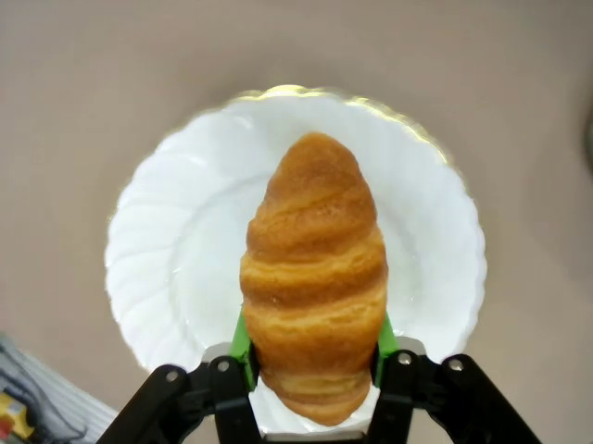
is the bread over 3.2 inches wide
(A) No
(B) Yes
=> (A)
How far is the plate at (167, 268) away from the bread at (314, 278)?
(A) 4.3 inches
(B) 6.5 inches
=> (A)
